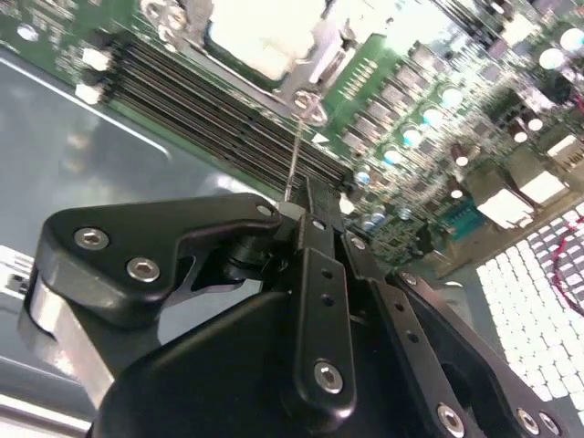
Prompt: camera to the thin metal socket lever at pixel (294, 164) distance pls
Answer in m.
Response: 0.21 metres

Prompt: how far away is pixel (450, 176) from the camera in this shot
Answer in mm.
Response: 210 millimetres

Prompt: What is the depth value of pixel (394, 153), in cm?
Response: 20 centimetres

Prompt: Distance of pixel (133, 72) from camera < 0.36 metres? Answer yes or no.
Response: yes

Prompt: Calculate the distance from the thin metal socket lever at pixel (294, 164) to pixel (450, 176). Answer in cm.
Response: 9 centimetres

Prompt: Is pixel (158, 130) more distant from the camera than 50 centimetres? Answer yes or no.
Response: no

